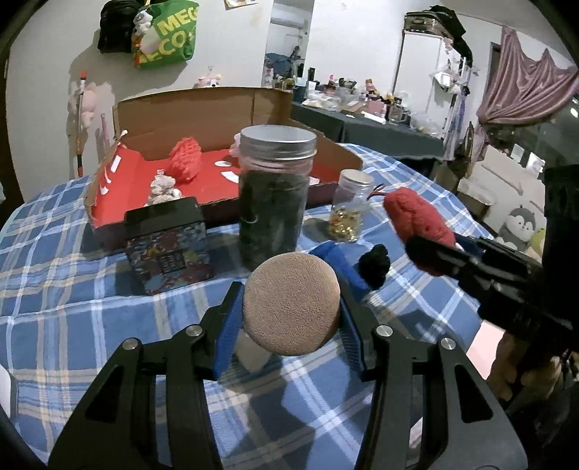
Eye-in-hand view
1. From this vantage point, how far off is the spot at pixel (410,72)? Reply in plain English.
Looks like 1.395 metres.
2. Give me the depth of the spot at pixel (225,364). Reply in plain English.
Roughly 0.073 metres.
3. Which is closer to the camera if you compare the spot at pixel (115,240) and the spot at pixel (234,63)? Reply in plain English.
The spot at pixel (115,240).
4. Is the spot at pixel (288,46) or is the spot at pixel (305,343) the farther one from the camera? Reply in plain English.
The spot at pixel (288,46) is further away.
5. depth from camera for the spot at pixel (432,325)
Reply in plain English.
The camera is 0.172 metres from the spot at pixel (432,325).
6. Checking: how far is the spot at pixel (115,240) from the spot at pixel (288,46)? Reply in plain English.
Best guess: 4.412 metres.
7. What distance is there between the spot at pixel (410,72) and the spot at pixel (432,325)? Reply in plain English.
About 2.161 metres.
